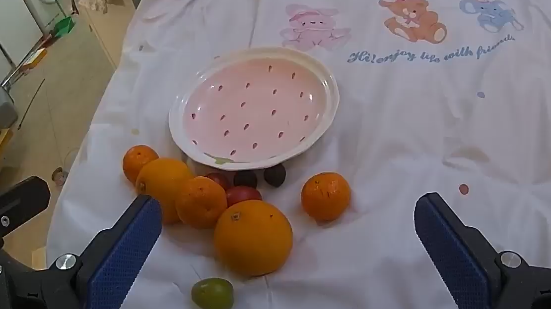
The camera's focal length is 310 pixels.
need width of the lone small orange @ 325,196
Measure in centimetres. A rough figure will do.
4cm

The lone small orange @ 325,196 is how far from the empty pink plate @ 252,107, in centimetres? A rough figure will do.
Around 17cm.

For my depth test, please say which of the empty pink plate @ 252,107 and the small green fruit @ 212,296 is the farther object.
The empty pink plate lies farther out.

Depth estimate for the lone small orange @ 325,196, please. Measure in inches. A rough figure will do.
Estimated at 10in.

